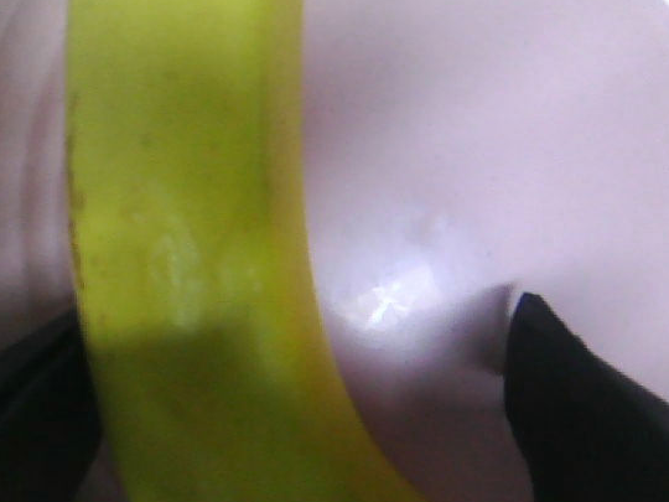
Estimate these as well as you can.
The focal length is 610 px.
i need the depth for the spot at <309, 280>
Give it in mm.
94 millimetres
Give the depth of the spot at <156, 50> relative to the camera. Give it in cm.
7.2 centimetres
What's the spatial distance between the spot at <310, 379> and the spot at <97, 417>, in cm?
3.8 centimetres
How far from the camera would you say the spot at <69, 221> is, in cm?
7.7 centimetres
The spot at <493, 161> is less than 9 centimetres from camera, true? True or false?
false
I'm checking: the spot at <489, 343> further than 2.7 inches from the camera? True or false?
true
